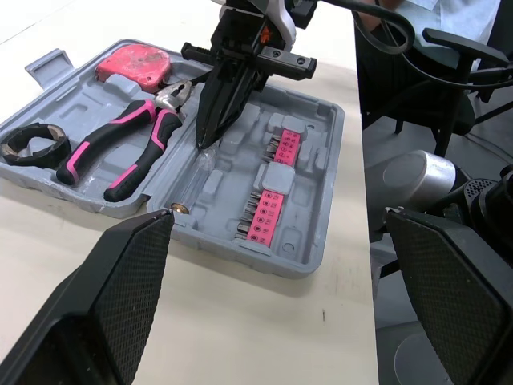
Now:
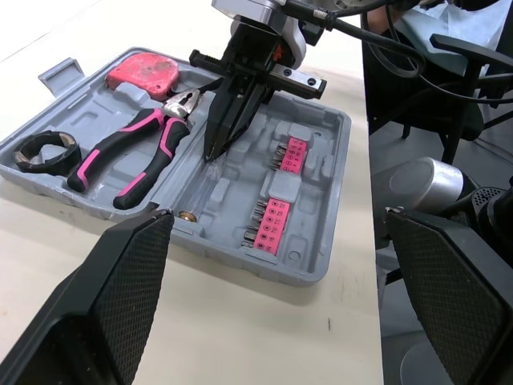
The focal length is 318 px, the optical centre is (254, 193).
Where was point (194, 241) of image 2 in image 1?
[187, 233]
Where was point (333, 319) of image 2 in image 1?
[327, 311]
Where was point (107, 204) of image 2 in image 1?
[97, 196]
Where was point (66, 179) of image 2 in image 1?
[54, 172]
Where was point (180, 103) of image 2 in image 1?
[172, 94]
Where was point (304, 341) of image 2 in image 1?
[299, 332]
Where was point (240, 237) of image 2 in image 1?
[233, 229]
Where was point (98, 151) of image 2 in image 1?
[88, 143]
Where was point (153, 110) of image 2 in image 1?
[144, 101]
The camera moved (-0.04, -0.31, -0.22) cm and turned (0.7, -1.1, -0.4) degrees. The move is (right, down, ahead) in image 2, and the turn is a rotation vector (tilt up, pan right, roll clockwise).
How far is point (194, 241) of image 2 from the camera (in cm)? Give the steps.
Match in image 1: (187, 233)
Lens distortion: small
Without the rotation = (187, 233) rotated by (-0.7, 1.1, 0.4) degrees = (193, 236)
Shift in y = 236 − 241 = -5 px, too small to triangulate
Depth by eye ≈ 19.7 cm
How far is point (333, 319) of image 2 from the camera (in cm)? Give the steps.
Match in image 1: (327, 311)
Lens distortion: small
Without the rotation = (327, 311) rotated by (-0.7, 1.1, 0.4) degrees = (333, 317)
Shift in y = 317 − 319 = -2 px, too small to triangulate
Depth by eye ≈ 19.8 cm
